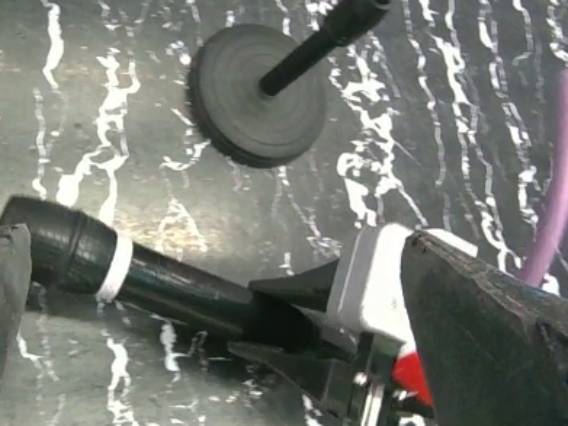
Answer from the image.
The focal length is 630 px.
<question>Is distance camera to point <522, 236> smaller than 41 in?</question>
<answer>yes</answer>
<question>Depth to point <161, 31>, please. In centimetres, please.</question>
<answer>44.1 cm</answer>
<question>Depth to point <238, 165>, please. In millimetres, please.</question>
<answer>450 mm</answer>
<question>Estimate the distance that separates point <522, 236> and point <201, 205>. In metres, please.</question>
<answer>0.304 m</answer>
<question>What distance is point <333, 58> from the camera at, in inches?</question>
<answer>20.2 in</answer>
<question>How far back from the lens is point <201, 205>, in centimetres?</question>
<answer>42.8 cm</answer>
